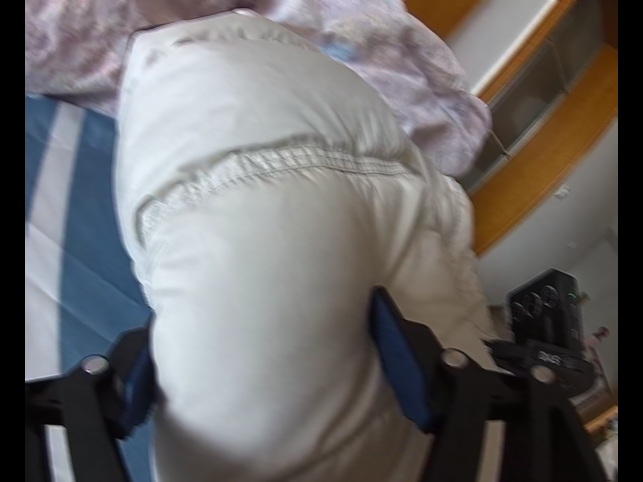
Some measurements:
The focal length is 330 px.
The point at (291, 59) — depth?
13.1 cm
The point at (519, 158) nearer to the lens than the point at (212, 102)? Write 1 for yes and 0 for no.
0
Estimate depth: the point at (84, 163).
21.6 cm
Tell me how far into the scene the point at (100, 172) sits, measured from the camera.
22.4 cm
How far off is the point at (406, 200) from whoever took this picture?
14.0 cm
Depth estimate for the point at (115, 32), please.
19.3 cm
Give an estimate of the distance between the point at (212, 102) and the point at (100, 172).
19.0 cm
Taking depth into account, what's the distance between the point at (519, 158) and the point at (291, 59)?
166.6 cm
